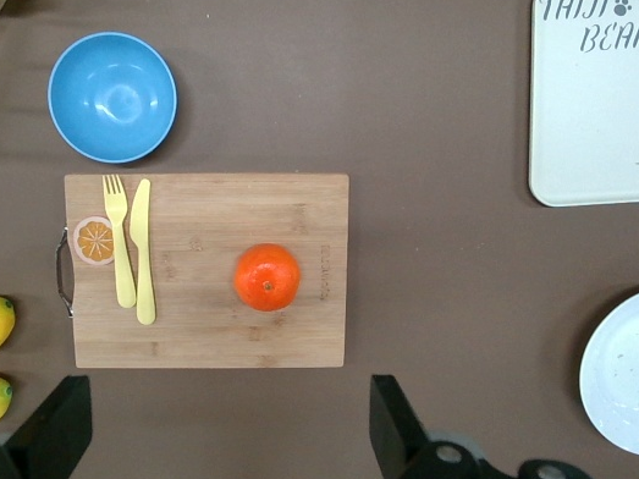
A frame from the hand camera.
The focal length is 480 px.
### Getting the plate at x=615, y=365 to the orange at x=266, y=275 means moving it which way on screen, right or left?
left

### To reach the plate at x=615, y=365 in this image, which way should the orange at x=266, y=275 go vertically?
down

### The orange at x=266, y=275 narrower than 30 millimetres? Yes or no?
no

